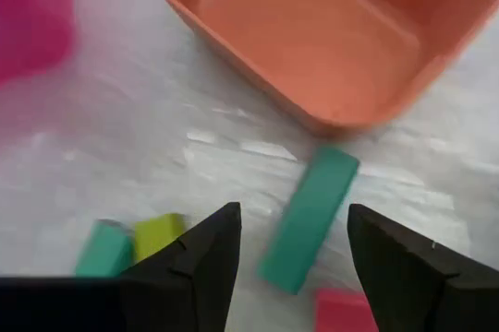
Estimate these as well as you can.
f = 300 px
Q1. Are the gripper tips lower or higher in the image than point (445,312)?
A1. higher

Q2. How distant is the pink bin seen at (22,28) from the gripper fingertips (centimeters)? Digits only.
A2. 19.4

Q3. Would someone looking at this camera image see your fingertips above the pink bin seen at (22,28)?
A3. no

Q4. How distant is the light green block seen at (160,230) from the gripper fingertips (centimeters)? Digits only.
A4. 9.1

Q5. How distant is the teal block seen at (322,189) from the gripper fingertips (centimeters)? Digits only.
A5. 5.4

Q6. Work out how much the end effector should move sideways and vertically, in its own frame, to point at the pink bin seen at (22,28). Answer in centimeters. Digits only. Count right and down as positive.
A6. -15.4, -7.1

